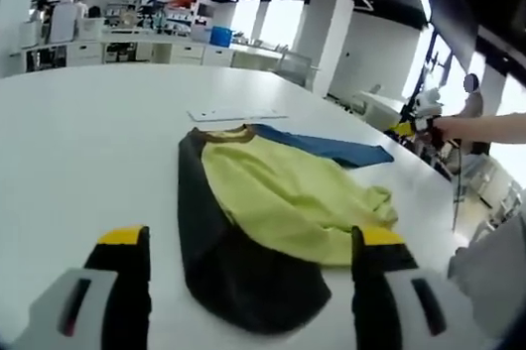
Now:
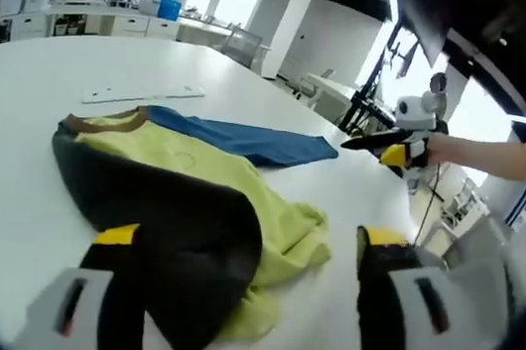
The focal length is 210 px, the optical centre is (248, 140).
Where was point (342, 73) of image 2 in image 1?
[389, 87]
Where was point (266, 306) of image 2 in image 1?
hidden
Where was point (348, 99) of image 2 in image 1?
[398, 112]
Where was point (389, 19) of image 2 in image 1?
[426, 26]
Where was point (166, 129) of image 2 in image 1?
[271, 141]
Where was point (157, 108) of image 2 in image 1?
[259, 125]
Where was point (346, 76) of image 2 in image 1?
[393, 90]
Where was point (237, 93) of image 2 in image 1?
[310, 113]
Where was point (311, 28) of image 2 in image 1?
[354, 44]
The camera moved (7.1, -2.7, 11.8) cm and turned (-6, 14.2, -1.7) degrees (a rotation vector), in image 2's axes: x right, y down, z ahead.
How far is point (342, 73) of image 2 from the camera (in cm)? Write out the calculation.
In image 1: (389, 87)
Lens distortion: too large to triangulate
Estimated depth ≈ 436.7 cm
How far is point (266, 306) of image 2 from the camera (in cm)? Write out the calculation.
In image 1: hidden, so can't triangulate
Estimated depth ≈ 13.7 cm
